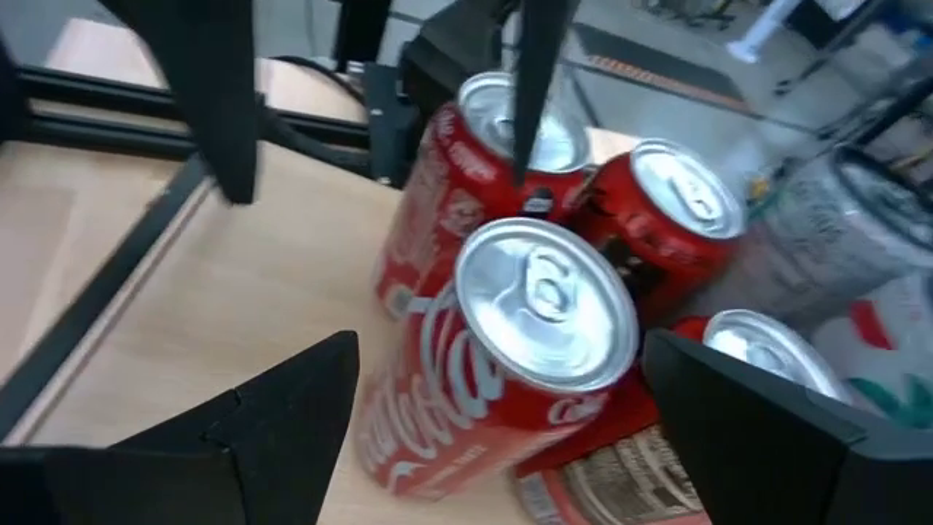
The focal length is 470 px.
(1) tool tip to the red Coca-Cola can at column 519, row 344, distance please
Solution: 0.8 cm
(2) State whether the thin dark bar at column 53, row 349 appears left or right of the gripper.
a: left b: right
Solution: a
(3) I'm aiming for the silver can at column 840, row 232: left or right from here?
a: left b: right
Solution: b
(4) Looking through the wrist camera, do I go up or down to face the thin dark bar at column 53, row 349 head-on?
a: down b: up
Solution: a
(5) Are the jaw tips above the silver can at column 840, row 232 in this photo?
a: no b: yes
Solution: a
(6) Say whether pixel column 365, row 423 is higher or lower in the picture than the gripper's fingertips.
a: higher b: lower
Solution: b
